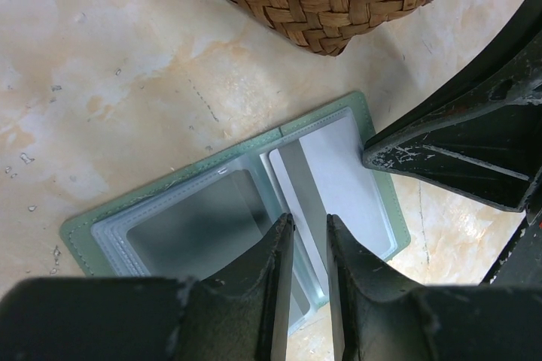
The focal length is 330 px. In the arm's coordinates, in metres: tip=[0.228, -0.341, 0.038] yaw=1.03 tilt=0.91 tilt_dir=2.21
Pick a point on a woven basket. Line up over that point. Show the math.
Woven basket: at (321, 22)
Going straight down, the gripper lands at: (289, 215)
Offset right in the image ≈ 0.000 m
Offset up in the image ≈ 0.085 m
Image right, in the arm's axes = (cos(yaw), sin(yaw)) = (cos(1.03), sin(1.03)) = (0.515, 0.857)
Image up, in the arm's axes = (-sin(yaw), cos(yaw)) = (-0.857, 0.515)
Move = offset right · image right + offset up · image up = 0.000 · (0.515, 0.857) + 0.085 · (-0.857, 0.515) = (-0.073, 0.044) m
New position = tip + move = (0.228, -0.341) + (-0.073, 0.044) = (0.155, -0.297) m
Length of the move = √((-0.073)² + 0.044²) = 0.085 m
Already lined up (within 0.02 m)? 0.085 ≥ 0.02, so no
